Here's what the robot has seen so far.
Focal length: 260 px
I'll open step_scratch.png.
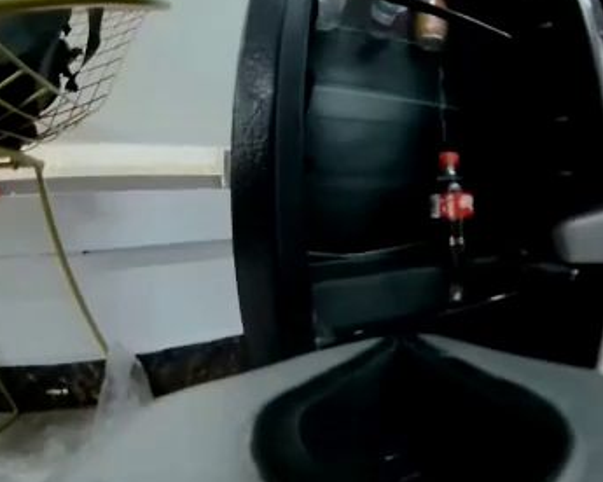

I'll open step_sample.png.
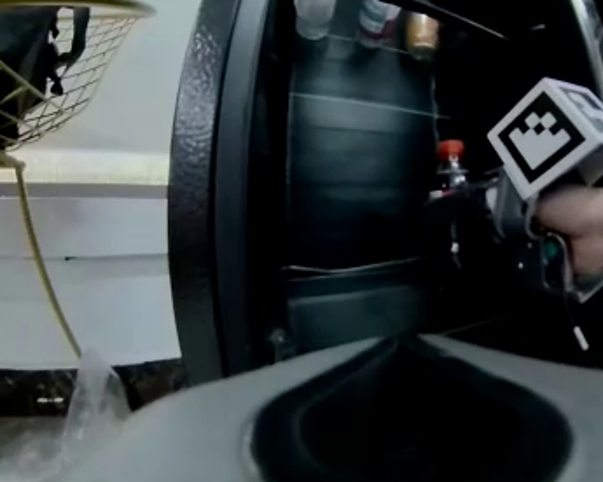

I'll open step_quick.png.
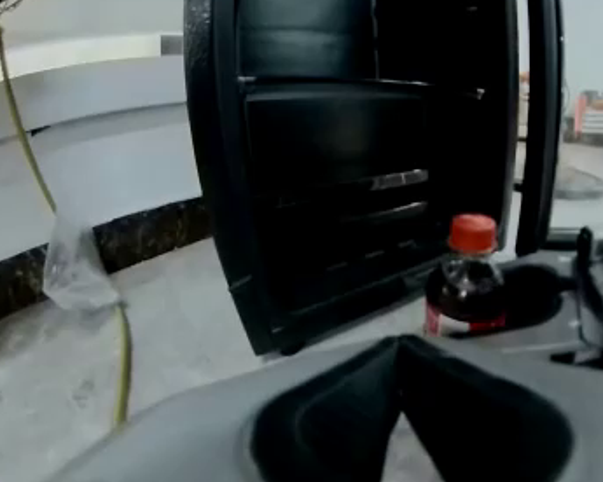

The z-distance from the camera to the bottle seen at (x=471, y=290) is one hundred forty millimetres.
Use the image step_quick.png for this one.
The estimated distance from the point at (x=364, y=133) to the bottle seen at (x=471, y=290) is three hundred twelve millimetres.
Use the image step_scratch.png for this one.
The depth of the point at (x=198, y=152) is seven hundred thirty-nine millimetres.
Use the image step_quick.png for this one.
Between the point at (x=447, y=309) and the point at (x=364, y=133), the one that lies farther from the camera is the point at (x=364, y=133).
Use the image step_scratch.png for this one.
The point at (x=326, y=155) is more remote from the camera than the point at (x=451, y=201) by one hundred forty-one millimetres.
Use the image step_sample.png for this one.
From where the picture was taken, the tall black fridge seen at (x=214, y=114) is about one hundred seven millimetres away.
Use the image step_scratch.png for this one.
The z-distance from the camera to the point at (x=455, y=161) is three hundred one millimetres.
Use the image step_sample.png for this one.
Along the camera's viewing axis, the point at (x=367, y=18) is three hundred twenty-eight millimetres out.
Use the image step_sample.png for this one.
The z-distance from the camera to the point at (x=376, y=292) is three hundred two millimetres.
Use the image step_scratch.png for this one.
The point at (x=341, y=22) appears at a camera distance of three hundred eighty-five millimetres.
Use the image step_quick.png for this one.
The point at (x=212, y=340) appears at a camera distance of three hundred twenty-five millimetres.
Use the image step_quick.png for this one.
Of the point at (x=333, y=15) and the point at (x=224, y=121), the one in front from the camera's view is the point at (x=224, y=121).
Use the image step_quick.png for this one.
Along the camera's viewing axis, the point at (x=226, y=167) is one hundred eighty-five millimetres out.
